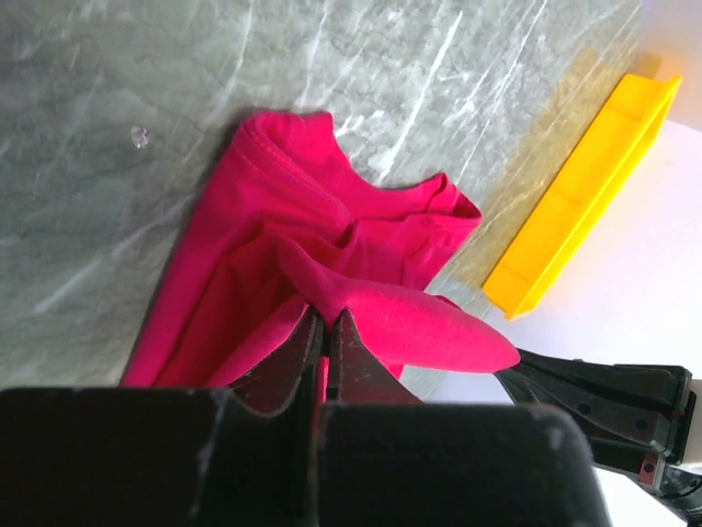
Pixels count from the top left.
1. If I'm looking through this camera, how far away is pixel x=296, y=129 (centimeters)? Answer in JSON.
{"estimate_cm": 16.8}
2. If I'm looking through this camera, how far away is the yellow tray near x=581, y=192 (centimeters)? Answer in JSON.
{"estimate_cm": 56.5}
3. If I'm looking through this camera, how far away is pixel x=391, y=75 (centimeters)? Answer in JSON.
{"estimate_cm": 20.4}
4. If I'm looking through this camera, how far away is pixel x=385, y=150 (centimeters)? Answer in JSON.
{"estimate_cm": 23.8}
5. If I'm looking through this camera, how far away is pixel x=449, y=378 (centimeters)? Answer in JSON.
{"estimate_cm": 90.3}
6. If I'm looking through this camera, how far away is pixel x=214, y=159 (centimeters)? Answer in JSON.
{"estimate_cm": 15.7}
